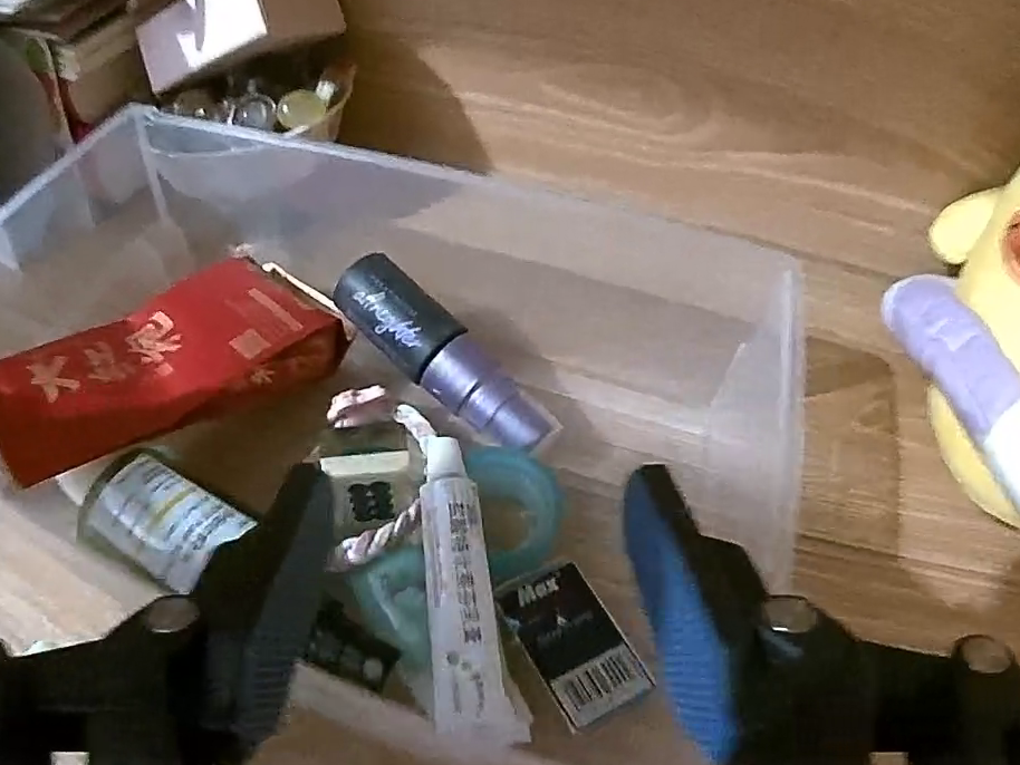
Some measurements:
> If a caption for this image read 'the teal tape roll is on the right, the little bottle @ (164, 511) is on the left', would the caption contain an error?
No
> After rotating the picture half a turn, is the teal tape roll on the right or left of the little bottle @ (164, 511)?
Left
